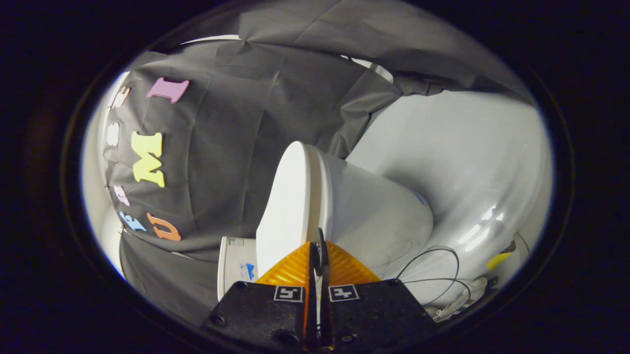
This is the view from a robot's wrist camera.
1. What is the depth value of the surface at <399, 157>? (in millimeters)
602 mm, roughly.
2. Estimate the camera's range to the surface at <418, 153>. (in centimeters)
Around 50.9 cm.
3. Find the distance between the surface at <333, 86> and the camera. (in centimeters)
I'd say 77.2 cm.
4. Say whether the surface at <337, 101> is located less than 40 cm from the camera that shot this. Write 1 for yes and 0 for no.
0
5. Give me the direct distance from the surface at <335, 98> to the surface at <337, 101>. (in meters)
approx 0.026 m
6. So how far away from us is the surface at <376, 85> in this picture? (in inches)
Somewhere near 27.3 in.
